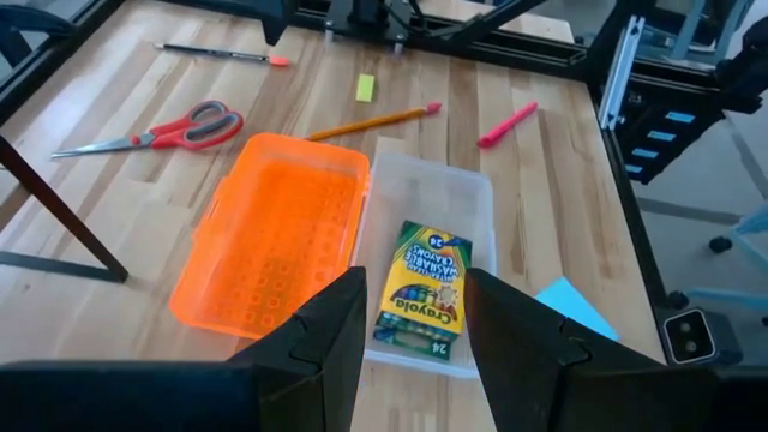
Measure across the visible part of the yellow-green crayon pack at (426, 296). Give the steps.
Real size ≈ 11.4 cm
Opposite edges: (412, 348), (444, 232)
Size in pixels = √((444 − 412)² + (348 − 232)²) = 120 px
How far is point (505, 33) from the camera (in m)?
0.643
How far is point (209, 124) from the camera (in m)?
0.452
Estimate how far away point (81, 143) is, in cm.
42.6
